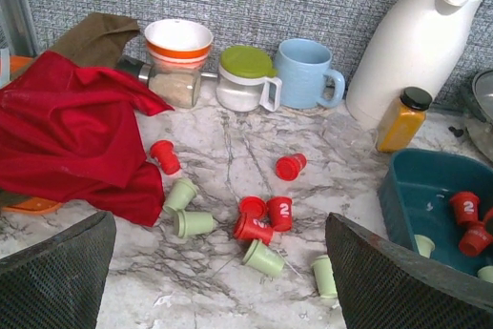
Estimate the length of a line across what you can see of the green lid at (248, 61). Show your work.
Real size ≈ 8.4 cm
Edges: (219, 61), (271, 61)
Apparent size = 271 − 219 = 52 px
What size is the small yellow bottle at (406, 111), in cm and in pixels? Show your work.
Real size ≈ 10.8 cm
Edges: (383, 150), (421, 89)
Apparent size = √((421 − 383)² + (150 − 89)²) = 72 px
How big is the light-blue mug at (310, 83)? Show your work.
Real size ≈ 11.8 cm
Edges: (307, 39), (312, 107)
Apparent size = √((312 − 307)² + (107 − 39)²) = 68 px
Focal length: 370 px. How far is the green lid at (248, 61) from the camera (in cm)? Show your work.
Depth = focal length × real size ÷ apparent size = 370 × 8.4 ÷ 52 = 59.8 cm
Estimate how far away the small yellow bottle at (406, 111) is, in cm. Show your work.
Depth = focal length × real size ÷ apparent size = 370 × 10.8 ÷ 72 = 55.5 cm
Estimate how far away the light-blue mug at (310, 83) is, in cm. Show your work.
Depth = focal length × real size ÷ apparent size = 370 × 11.8 ÷ 68 = 64.2 cm
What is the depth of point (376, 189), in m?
0.56
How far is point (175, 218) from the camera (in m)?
0.45
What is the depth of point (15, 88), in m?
0.52
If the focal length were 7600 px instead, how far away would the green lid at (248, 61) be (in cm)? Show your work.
Depth = focal length × real size ÷ apparent size = 7600 × 8.4 ÷ 52 = 1227.7 cm
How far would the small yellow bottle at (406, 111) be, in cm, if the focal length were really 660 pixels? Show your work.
Depth = focal length × real size ÷ apparent size = 660 × 10.8 ÷ 72 = 99.0 cm
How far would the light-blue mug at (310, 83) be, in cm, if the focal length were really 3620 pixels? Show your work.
Depth = focal length × real size ÷ apparent size = 3620 × 11.8 ÷ 68 = 628.2 cm
